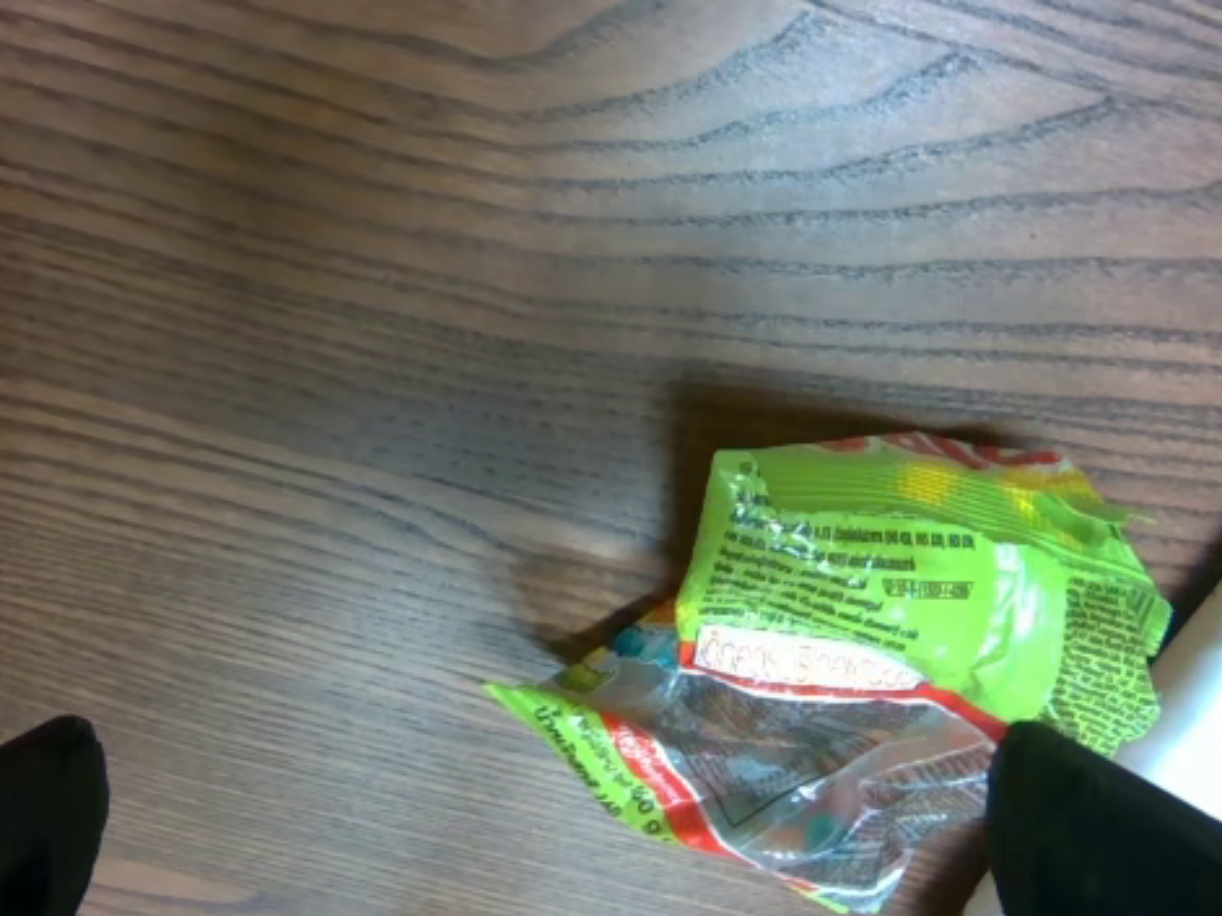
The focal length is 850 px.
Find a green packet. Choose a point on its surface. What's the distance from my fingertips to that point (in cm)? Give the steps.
Where the fingertips would meet: pixel (525, 768), depth ≈ 9.5 cm
Green packet: pixel (922, 605), depth ≈ 16.0 cm
Forward = object depth - fingertip depth = 16.0 - 9.5 = 6.5 cm
Right of the fingertips ≈ 7.5 cm
Down from the fingertips ≈ -0.8 cm
Straight-line distance = √(forward² + right² + down²) = √(6.5² + 7.5² + (-0.8)²) = 10.0 cm
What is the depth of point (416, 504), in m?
0.219
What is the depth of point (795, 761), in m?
0.199
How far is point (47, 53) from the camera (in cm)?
18.1
